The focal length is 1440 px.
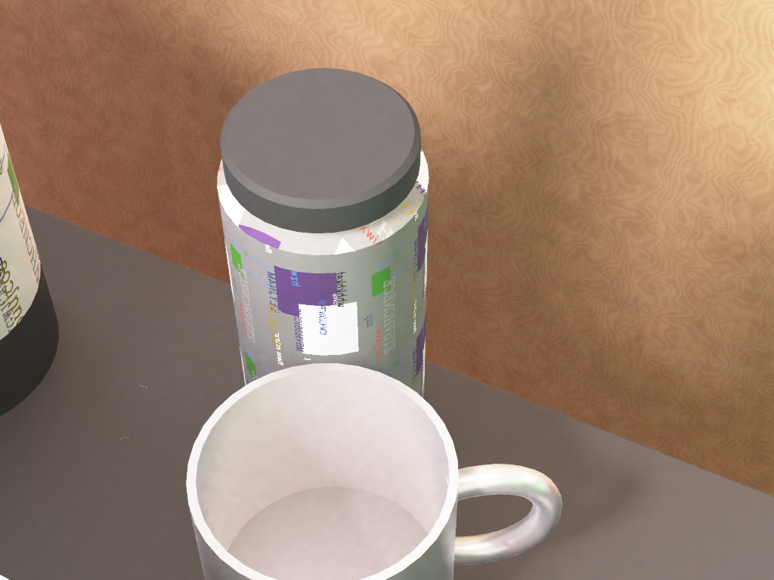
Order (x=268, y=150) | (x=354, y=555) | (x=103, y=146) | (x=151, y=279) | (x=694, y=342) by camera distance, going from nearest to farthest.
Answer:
(x=268, y=150), (x=354, y=555), (x=151, y=279), (x=694, y=342), (x=103, y=146)

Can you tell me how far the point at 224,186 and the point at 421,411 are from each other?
0.098m

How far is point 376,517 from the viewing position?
53.2 centimetres

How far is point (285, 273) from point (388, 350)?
5.7cm

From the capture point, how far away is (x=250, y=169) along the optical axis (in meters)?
0.441

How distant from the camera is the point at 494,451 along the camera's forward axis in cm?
55.5

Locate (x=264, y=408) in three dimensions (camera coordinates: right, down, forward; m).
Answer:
(-0.042, 0.041, 0.491)

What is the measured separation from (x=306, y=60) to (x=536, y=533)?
23.45 inches

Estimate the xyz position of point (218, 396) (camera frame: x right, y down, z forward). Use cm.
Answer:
(-6.7, 4.2, 57.3)

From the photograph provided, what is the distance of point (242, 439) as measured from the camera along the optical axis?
0.494 m

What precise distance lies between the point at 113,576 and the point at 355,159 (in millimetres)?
187

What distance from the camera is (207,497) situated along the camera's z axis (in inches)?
18.97

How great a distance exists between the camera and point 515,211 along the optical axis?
1.037 meters

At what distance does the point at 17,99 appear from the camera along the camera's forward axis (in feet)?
4.022

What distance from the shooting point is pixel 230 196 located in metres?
0.457

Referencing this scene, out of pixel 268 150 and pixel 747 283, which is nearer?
pixel 268 150

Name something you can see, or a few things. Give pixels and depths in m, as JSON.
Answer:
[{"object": "jar", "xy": [326, 225], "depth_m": 0.439}]
